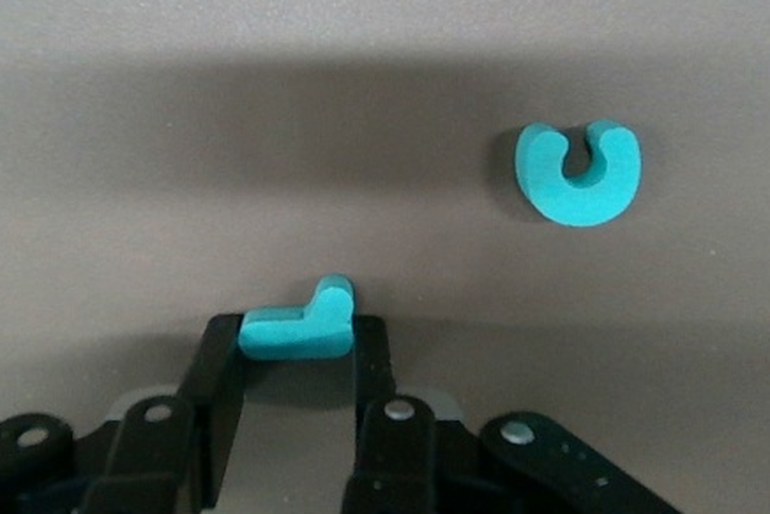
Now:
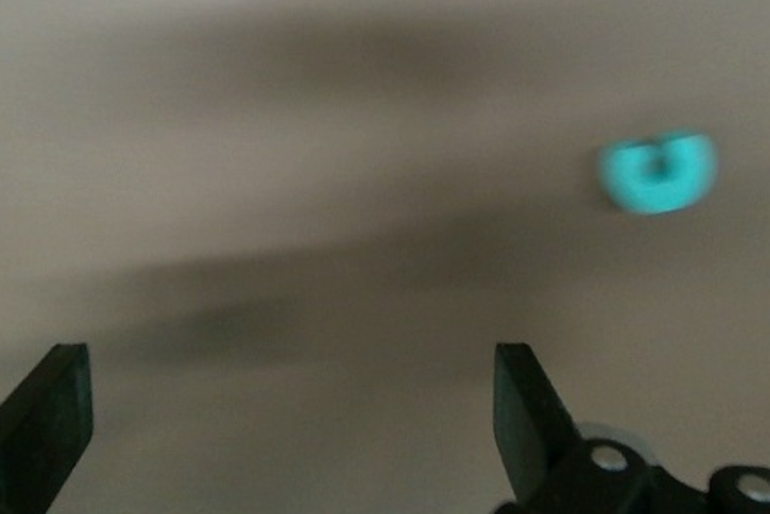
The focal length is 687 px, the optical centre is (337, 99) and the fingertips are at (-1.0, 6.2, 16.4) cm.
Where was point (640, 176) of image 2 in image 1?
[559, 173]
